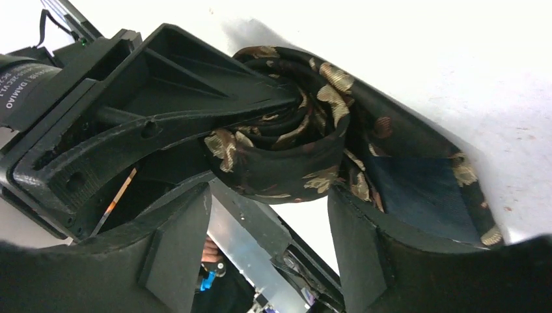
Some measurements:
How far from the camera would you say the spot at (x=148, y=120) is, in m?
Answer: Around 0.11 meters.
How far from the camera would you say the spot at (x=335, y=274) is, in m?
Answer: Around 0.31 meters.
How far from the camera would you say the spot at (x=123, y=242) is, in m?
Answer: Around 0.07 meters.
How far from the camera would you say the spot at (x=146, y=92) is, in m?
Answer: Around 0.14 meters.
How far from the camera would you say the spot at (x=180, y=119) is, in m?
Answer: Around 0.12 meters.
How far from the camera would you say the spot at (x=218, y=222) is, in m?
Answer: Around 0.62 meters.
